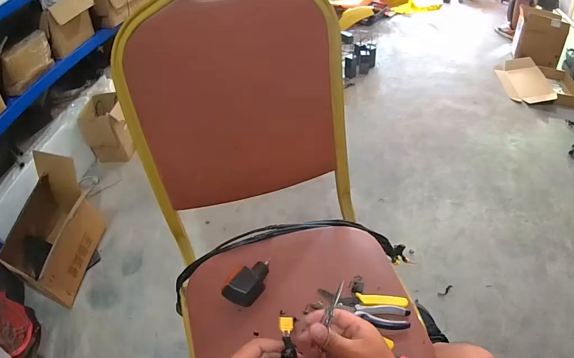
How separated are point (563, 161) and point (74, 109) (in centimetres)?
237.5

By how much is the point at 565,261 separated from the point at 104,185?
1938 millimetres

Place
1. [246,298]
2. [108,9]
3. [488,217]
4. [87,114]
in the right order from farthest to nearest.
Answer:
[87,114] > [108,9] > [488,217] > [246,298]

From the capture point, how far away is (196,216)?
1.313 metres

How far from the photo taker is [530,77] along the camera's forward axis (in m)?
1.701

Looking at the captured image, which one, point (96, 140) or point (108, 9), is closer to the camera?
point (108, 9)

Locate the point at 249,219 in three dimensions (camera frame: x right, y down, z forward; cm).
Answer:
(-14.3, 15.5, 129.3)

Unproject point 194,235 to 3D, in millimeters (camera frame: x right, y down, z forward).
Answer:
(-347, 213, 1237)

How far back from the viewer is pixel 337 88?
1.965ft

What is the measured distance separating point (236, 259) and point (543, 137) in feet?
5.282

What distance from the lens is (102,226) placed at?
1245 millimetres

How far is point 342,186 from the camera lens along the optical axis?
28.16 inches

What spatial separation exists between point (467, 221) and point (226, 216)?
0.911m

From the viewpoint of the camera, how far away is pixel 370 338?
373 millimetres

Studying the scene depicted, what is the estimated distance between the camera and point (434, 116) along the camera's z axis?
61.44 inches

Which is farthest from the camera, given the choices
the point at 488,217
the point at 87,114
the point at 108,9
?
the point at 87,114

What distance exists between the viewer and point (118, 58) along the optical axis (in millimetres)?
480

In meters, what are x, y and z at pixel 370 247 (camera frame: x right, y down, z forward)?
(0.153, 0.132, 0.629)

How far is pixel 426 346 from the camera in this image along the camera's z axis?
489mm

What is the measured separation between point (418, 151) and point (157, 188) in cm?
113.6

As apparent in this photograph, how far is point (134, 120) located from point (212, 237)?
73.4 cm

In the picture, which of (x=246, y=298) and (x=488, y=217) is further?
(x=488, y=217)
